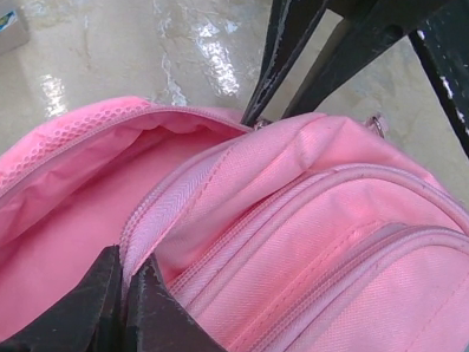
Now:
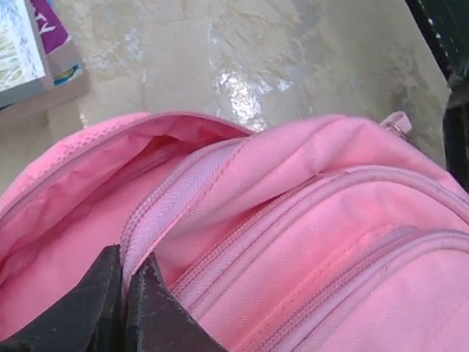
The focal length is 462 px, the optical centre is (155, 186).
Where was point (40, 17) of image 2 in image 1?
out of view
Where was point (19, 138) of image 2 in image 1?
out of view
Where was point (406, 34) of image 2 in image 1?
out of view
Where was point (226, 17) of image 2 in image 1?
out of view
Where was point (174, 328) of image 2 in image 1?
on the gripper
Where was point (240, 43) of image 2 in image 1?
out of view
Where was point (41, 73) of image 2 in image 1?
out of view
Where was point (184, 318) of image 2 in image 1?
on the gripper
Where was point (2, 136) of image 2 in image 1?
out of view
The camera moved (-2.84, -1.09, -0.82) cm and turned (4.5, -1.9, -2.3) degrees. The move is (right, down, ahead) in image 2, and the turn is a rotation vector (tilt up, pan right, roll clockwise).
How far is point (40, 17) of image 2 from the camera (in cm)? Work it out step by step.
In image 1: out of view, so can't triangulate
Depth by eye ≈ 33.4 cm
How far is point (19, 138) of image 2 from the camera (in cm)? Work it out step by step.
In image 1: out of view, so can't triangulate
Depth by eye ≈ 36.7 cm
